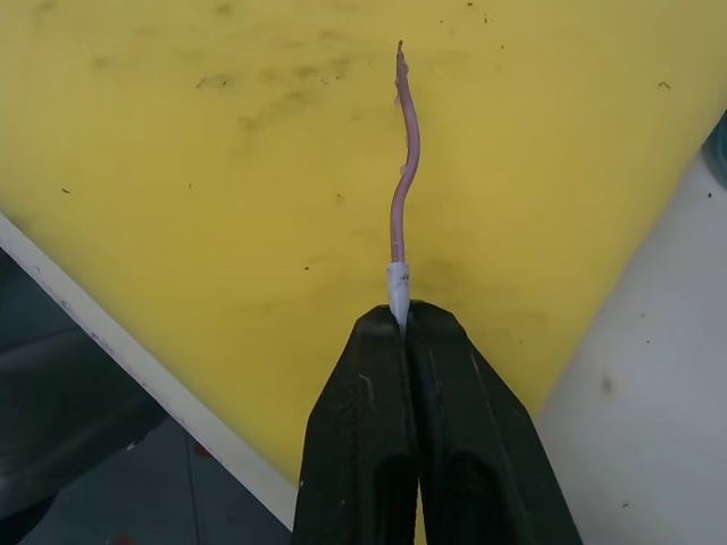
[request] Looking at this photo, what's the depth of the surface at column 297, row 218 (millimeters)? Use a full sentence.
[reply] The surface at column 297, row 218 has a depth from the camera of 134 mm.
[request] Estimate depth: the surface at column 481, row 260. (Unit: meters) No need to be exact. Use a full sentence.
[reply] From where the picture was taken, the surface at column 481, row 260 is about 0.13 m away.
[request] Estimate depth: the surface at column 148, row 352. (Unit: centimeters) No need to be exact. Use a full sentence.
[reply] In this image, the depth of the surface at column 148, row 352 is roughly 13 cm.
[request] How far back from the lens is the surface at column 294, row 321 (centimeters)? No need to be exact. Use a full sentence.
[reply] The surface at column 294, row 321 sits 13 cm from the camera.
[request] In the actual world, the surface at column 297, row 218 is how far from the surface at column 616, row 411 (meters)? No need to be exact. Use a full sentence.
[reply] The distance of the surface at column 297, row 218 from the surface at column 616, row 411 is about 0.11 m.
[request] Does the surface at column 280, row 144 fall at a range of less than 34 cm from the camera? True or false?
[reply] true
